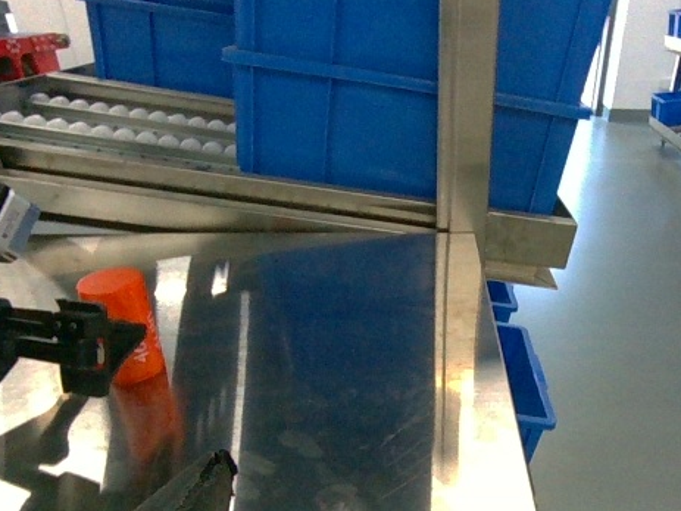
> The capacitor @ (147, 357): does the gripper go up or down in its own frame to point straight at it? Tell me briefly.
Move down.
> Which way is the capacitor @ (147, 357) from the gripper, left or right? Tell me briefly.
Going by the photo, left.
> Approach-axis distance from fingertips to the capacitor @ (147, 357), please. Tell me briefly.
About 31.5 centimeters, forward only.
